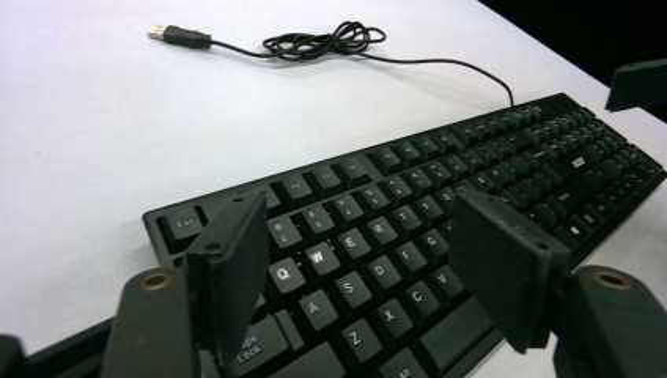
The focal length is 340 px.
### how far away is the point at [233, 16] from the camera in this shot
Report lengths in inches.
Around 12.7 inches.

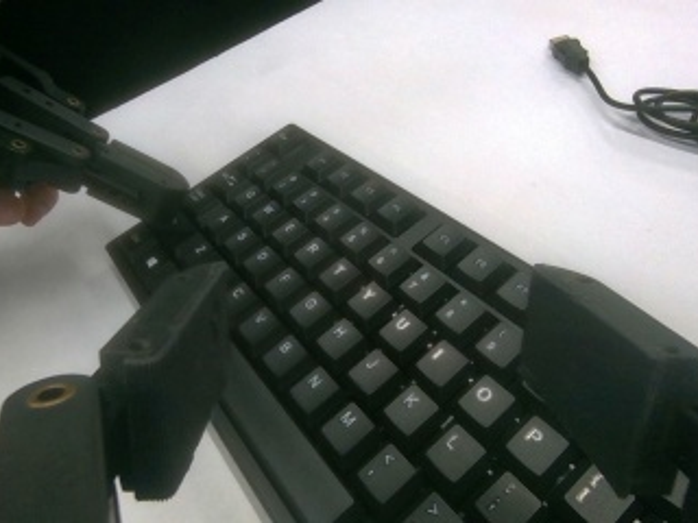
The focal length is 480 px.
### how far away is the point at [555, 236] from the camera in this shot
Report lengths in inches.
Around 8.5 inches.

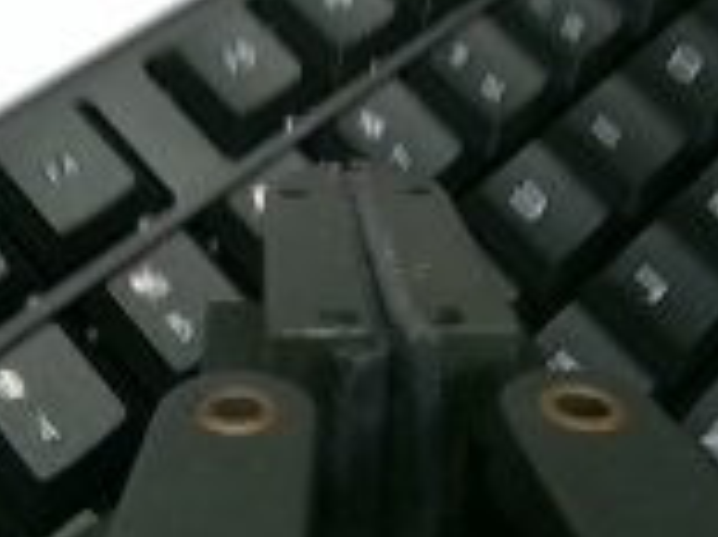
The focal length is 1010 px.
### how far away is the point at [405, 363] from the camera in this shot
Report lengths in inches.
Around 3.1 inches.

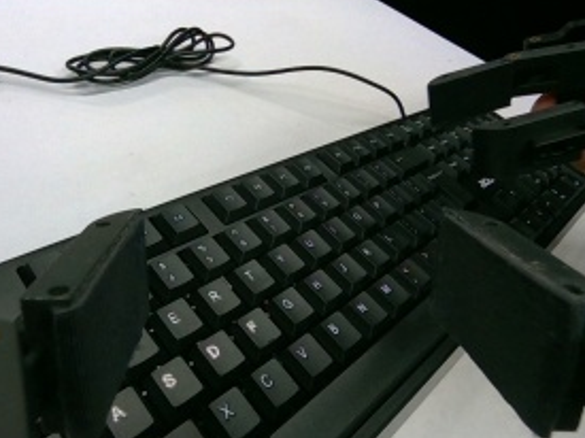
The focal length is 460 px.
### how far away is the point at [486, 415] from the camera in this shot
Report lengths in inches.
Around 8.1 inches.

